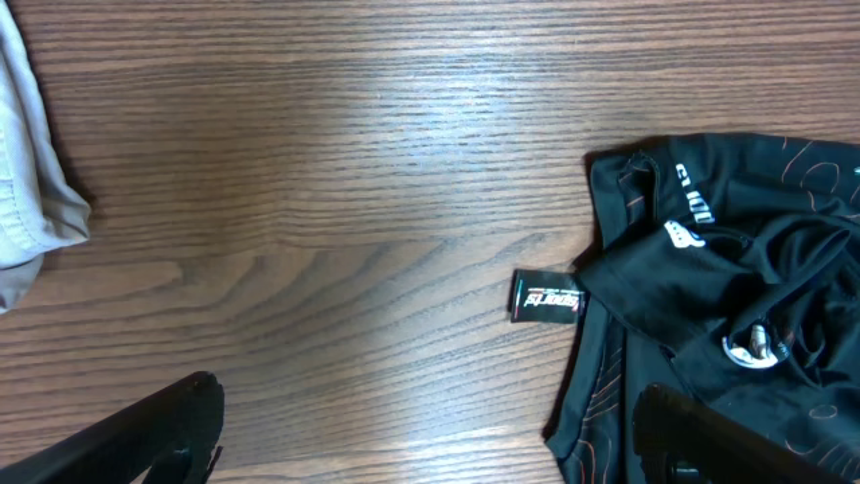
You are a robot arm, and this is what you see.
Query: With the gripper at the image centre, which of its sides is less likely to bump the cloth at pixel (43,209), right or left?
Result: Right
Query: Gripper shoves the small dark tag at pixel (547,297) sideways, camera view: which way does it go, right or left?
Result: Right
